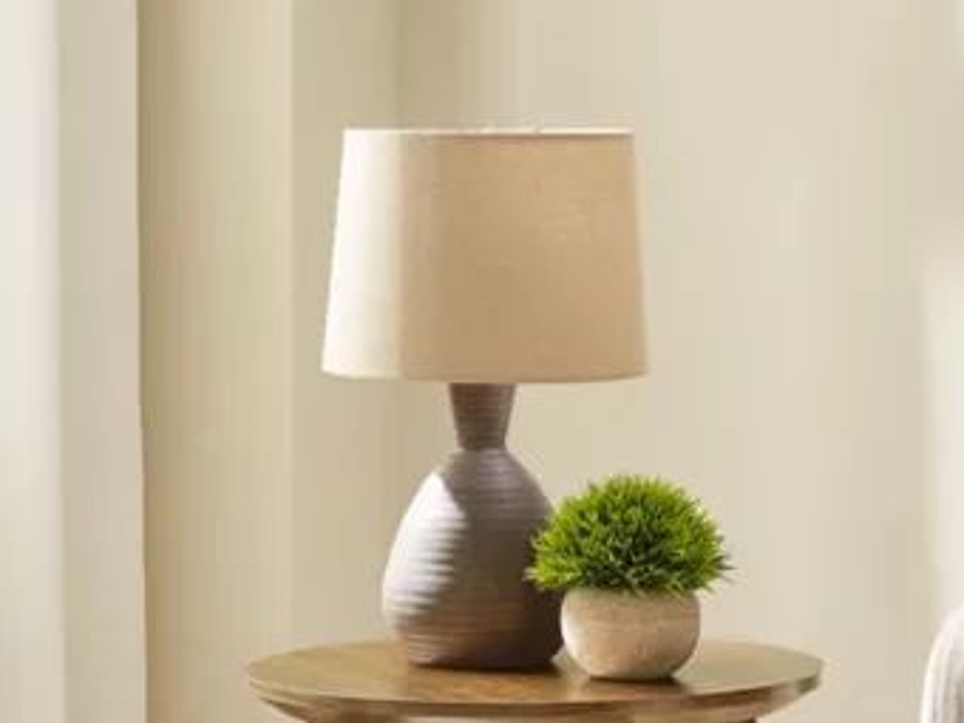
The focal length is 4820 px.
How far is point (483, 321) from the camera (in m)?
3.508
